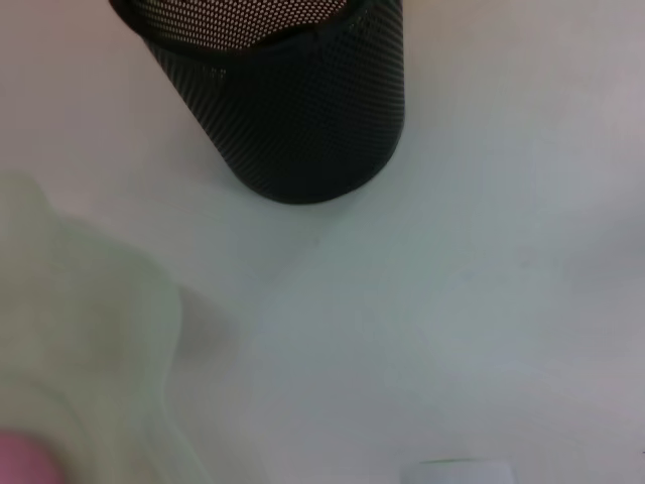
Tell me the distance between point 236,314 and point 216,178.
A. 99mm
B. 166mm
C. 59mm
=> C
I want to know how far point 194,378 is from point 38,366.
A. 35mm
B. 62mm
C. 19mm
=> B
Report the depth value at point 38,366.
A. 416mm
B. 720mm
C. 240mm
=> C
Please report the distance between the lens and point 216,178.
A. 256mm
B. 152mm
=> A
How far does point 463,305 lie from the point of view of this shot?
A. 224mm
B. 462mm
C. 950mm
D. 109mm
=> A
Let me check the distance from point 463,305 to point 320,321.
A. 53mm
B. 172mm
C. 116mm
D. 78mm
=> A
